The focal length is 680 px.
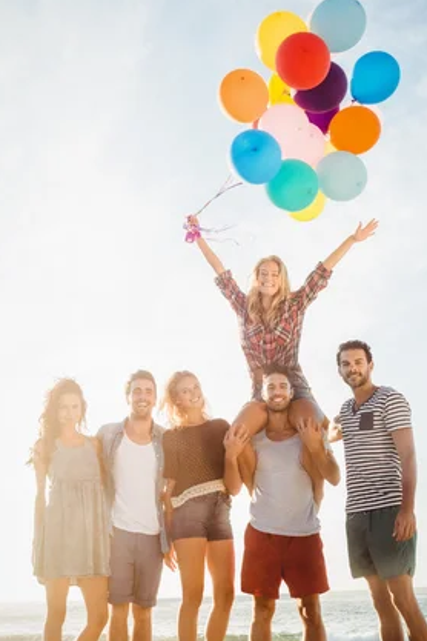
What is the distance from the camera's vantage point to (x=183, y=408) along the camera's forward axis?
14.7ft

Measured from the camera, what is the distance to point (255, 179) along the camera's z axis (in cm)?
448

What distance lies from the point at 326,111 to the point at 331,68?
0.31 m

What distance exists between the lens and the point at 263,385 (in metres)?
4.20

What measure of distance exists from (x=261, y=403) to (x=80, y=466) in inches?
50.0

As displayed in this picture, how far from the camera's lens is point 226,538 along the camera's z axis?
4.18 m

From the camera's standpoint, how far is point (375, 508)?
3906 millimetres

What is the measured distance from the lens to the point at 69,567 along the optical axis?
4.13 metres

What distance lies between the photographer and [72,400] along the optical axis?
14.9ft

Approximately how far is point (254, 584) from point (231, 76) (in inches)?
131

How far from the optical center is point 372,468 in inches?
157

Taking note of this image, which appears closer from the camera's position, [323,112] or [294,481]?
[294,481]

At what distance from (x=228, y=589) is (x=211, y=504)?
1.74 feet

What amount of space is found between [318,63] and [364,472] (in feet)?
8.77

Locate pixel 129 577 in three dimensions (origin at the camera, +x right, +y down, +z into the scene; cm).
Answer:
(-53, 163, 431)

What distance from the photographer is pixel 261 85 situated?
4.73 meters

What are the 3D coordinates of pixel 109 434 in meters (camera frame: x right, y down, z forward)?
(-0.70, 0.77, 4.59)

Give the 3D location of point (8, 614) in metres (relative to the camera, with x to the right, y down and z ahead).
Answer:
(-7.07, 10.12, 23.46)

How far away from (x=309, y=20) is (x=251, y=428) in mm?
2939
